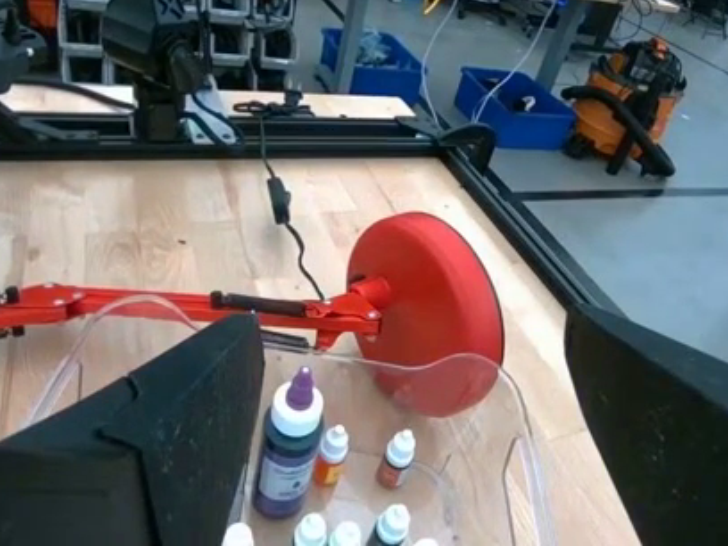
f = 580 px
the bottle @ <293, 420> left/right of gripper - Left.
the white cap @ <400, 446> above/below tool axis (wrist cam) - Down 0.215 m.
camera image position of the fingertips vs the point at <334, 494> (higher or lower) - Higher.
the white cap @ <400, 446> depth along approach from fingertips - 0.211 m.
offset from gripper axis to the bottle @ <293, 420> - Left 0.047 m, down 0.153 m.
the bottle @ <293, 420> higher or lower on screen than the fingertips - Lower.
